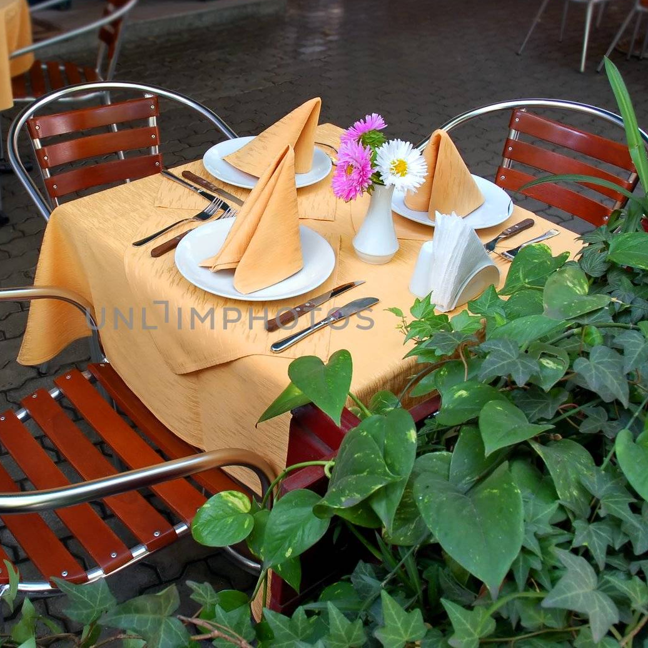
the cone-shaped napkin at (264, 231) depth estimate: 1.3 m
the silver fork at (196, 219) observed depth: 1.5 m
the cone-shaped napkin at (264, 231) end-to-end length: 0.2 m
